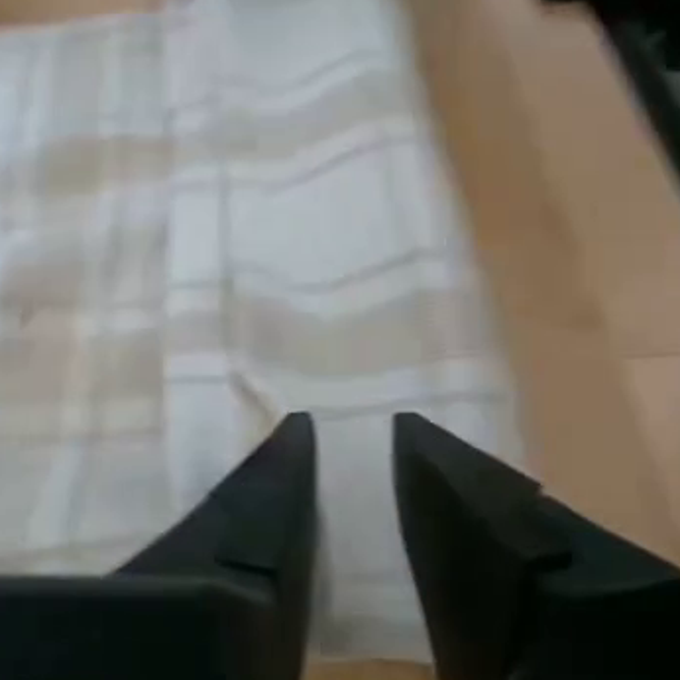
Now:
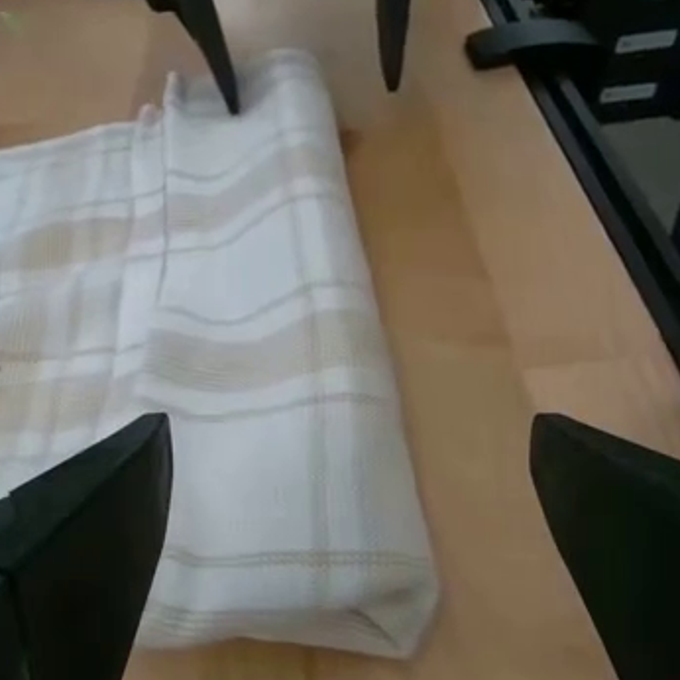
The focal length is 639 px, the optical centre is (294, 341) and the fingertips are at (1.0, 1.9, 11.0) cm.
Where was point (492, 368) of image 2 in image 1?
[591, 357]
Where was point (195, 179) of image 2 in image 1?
[251, 92]
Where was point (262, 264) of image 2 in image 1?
[349, 217]
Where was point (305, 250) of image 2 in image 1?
[405, 209]
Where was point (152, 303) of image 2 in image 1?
[214, 253]
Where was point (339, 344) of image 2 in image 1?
[456, 332]
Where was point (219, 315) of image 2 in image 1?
[299, 277]
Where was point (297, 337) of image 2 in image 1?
[405, 317]
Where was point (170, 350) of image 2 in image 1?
[247, 318]
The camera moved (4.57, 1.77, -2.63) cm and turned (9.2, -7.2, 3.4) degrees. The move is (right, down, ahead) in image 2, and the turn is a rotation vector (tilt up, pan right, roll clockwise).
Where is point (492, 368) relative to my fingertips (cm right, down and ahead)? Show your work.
In image 1: (591, 357)
Lens distortion: small
With the camera's turn undone = (591, 357) rotated by (-9.2, 7.2, -3.4) degrees = (705, 444)
Parallax in x = 705 - 492 = 213 px
Pixels from centre = 705 - 294 = 411 px
Depth = (focal length · move right - pixels from centre · move ahead) / parallax = (639 · 4.57 - 411 · (-2.63)) / 213 = (2920.23 - (-1080.93)) / 213 = 4001.16 / 213 = 18.8 cm
Right of the camera = (x - centre x) · depth / focal length = (492 - 294) · 18.8 / 639 = 5.8 cm
Down from the camera = (y - centre y) · depth / focal length = (368 - 341) · 18.8 / 639 = 0.8 cm
Offset = (right, down, depth) - fingertips = (5.8, 0.8, 18.8) - (1.0, 1.9, 11.0) = (4.8, -1.1, 7.8) cm
Would the fingertips close on that exact spot? no
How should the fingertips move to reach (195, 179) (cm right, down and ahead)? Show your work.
In image 1: (251, 92)
Lens distortion: small
With the camera's turn undone = (251, 92) rotated by (-9.2, 7.2, -3.4) degrees = (321, 205)
Parallax in x = 321 - 195 = 126 px
Pixels from centre = 321 - 294 = 27 px
Depth = (focal length · move right - pixels from centre · move ahead) / parallax = (639 · 4.57 - 27 · (-2.63)) / 126 = (2920.23 - (-71.01)) / 126 = 2991.24 / 126 = 23.7 cm
Right of the camera = (x - centre x) · depth / focal length = (195 - 294) · 23.7 / 639 = -3.7 cm
Down from the camera = (y - centre y) · depth / focal length = (179 - 341) · 23.7 / 639 = -6.0 cm
Offset = (right, down, depth) - fingertips = (-3.7, -6.0, 23.7) - (1.0, 1.9, 11.0) = (-4.7, -7.9, 12.7) cm
Would the fingertips close on that exact spot? no
